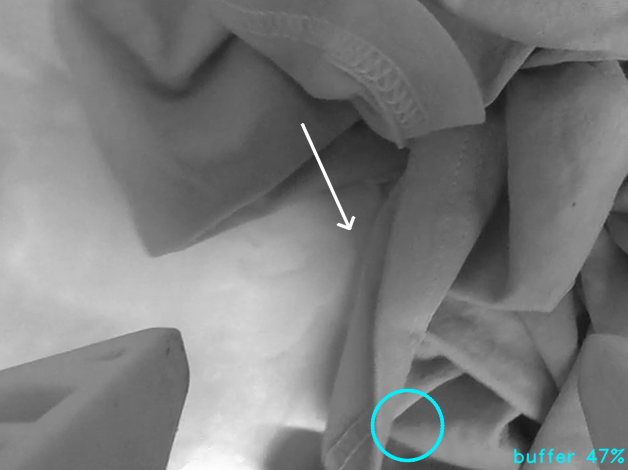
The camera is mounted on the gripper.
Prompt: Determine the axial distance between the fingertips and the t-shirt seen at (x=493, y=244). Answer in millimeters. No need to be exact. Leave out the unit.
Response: 54

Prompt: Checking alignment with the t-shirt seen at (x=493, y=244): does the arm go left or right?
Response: right

